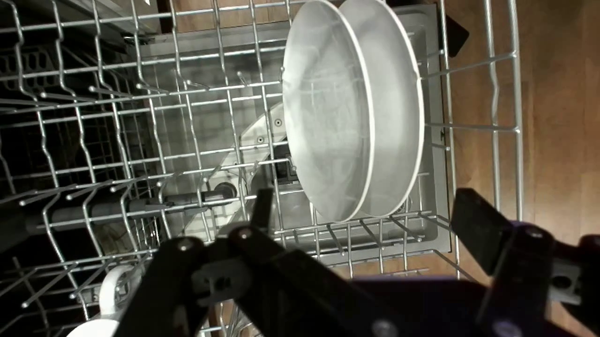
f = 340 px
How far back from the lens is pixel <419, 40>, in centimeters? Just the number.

74.7

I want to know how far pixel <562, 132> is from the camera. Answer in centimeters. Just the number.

101.9

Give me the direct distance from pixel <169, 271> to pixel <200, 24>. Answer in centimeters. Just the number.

90.8

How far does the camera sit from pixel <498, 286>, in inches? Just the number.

3.3

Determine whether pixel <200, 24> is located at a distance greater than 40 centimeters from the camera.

yes

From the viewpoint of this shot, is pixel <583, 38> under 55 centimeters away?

no

